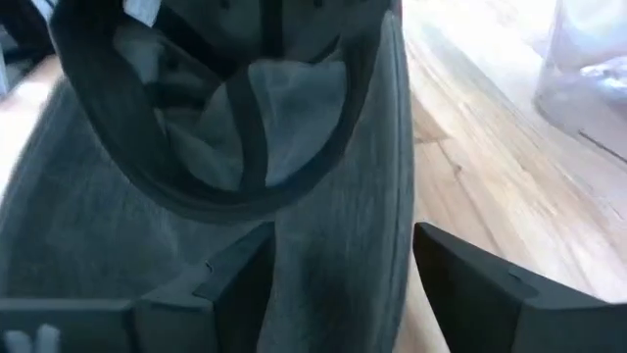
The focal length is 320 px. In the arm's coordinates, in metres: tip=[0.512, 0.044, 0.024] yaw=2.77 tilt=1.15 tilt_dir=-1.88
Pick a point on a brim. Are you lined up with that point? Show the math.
Brim: at (333, 246)
Where the gripper would land if lowered straight down: (345, 231)
Offset right in the picture ~ -0.005 m
Offset up in the picture ~ -0.007 m
Picture right, in the arm's axes = (cos(yaw), sin(yaw)) = (cos(2.77), sin(2.77)) = (-0.932, 0.363)
Picture up, in the arm's axes = (-sin(yaw), cos(yaw)) = (-0.363, -0.932)
Move = offset right * picture right + offset up * picture up = -0.005 * (-0.932, 0.363) + (-0.007) * (-0.363, -0.932) = (0.007, 0.005) m
Goal = tip + move = (0.512, 0.044) + (0.007, 0.005) = (0.519, 0.049) m
Length of the move = sqrt(0.007**2 + 0.005**2) = 0.009 m
Lined up (within 0.02 m)? 0.009 < 0.02, so yes
